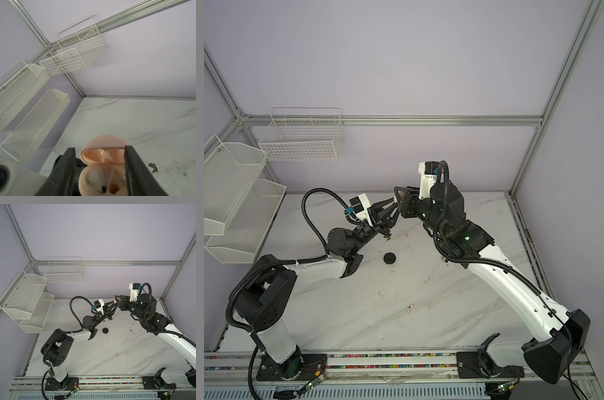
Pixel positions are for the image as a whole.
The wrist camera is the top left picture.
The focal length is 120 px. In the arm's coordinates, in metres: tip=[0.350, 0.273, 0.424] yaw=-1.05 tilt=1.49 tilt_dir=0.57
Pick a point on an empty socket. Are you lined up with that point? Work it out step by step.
Empty socket: pixel (113, 187)
Spot straight below the gripper: (102, 157)
Offset right in the picture ~ 0.001 m
Offset up in the picture ~ -0.014 m
Picture right, in the arm's axes = (cos(yaw), sin(yaw)) = (cos(-1.05), sin(-1.05)) = (0.498, -0.867)
Picture up, in the arm's axes = (-sin(yaw), cos(yaw)) = (0.867, 0.498)
Move = offset right * picture right + offset up * picture up = 0.001 * (0.498, -0.867) + (-0.014) * (0.867, 0.498) = (-0.012, -0.008) m
Goal = tip + move = (0.350, 0.273) + (-0.012, -0.008) = (0.338, 0.265) m
Length of the move = sqrt((-0.012)**2 + (-0.008)**2) = 0.014 m
Lined up (within 0.02 m)? 0.014 < 0.02, so yes
